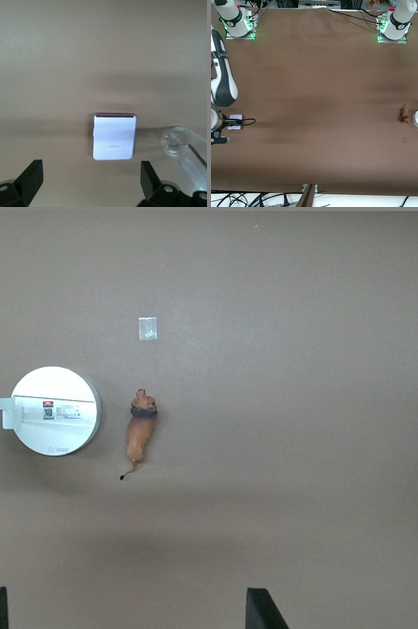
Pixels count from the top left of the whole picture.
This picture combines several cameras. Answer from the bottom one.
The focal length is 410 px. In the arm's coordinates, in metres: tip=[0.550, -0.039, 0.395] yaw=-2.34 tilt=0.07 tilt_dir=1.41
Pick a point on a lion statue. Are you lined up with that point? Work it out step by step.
Lion statue: at (140, 430)
Where the gripper would land: (162, 452)
Offset right in the picture ≈ -0.024 m
Offset up in the picture ≈ 0.038 m
Picture right, in the arm's axes = (cos(yaw), sin(yaw)) = (cos(-2.34), sin(-2.34)) = (-0.696, -0.718)
Picture up, in the arm's axes = (-sin(yaw), cos(yaw)) = (0.718, -0.696)
Move = offset right * picture right + offset up * picture up = -0.024 * (-0.696, -0.718) + 0.038 * (0.718, -0.696) = (0.044, -0.009) m
New position = tip + move = (0.550, -0.039) + (0.044, -0.009) = (0.594, -0.048) m
Length of the move = sqrt(0.044^2 + (-0.009)^2) = 0.045 m
Lined up (within 0.02 m)? 0.045 >= 0.02, so no
